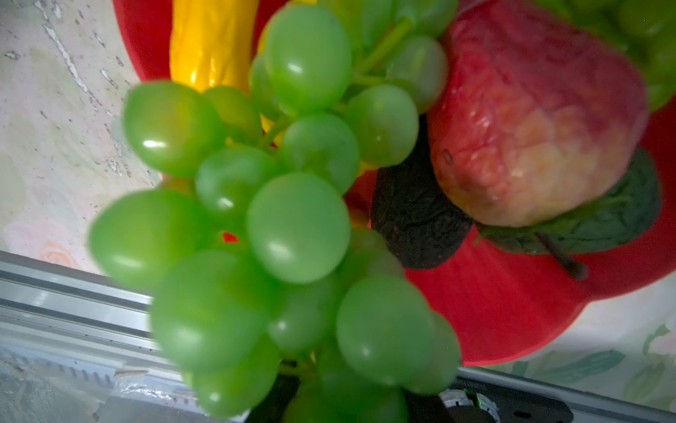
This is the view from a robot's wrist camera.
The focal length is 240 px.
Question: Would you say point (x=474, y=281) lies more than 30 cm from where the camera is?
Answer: Nope.

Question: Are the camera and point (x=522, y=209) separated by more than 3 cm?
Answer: Yep.

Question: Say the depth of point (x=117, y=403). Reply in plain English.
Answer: It's roughly 23.3 cm from the lens.

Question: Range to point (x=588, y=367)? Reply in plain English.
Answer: 20.1 cm.

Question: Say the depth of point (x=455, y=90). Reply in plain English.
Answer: 7.1 cm.

